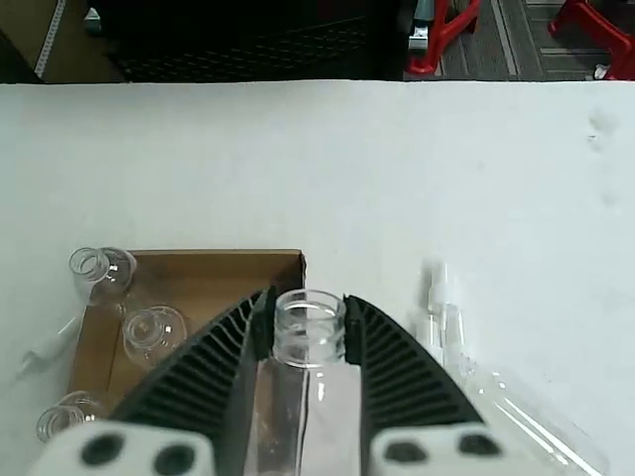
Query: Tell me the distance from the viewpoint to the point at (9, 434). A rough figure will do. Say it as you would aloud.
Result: thirty-four centimetres
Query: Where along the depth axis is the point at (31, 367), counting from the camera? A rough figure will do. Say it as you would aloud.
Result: thirty-seven centimetres
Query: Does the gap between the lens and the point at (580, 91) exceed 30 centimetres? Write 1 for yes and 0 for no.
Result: 1
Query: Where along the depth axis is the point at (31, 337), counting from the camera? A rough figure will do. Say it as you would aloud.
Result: thirty-eight centimetres
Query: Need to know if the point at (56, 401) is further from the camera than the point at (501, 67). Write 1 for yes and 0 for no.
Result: 0
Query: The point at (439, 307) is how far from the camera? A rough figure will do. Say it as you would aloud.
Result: thirty-eight centimetres
